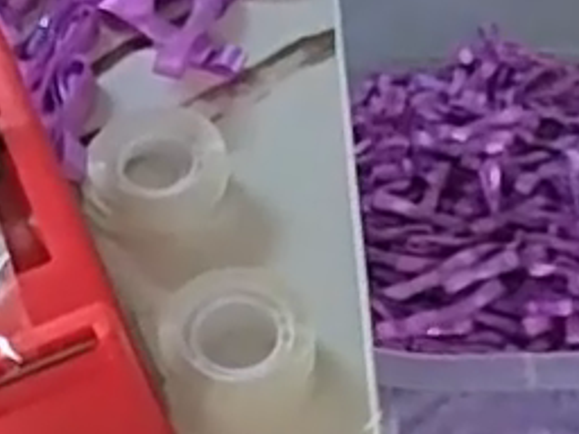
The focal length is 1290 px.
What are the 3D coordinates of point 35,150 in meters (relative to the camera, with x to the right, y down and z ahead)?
(-0.078, -0.020, 0.392)

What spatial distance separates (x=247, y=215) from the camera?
0.45 metres

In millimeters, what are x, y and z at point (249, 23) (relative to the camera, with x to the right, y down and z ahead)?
(-16, -78, 514)

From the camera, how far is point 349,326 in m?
0.42

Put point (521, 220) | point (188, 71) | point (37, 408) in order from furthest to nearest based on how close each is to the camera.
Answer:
point (521, 220) > point (188, 71) > point (37, 408)

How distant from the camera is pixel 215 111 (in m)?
0.49

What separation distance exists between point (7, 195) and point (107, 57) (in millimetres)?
132

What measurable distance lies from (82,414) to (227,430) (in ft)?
0.19

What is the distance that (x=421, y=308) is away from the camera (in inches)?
33.28

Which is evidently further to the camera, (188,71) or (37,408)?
(188,71)

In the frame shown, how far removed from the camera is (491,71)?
1.03 m

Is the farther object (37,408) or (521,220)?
(521,220)

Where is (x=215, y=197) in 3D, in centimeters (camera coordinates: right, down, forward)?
(-2.6, -0.7, 44.8)

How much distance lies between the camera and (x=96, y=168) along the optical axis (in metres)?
0.45

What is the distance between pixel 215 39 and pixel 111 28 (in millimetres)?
47

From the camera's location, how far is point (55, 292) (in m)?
0.36

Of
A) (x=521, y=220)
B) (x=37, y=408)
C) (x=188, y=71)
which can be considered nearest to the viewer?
(x=37, y=408)

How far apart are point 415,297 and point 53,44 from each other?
40.8 cm

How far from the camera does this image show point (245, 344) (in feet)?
1.33

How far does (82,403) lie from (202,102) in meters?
0.17

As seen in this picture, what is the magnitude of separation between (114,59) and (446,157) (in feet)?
1.53

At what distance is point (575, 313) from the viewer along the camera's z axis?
0.82m
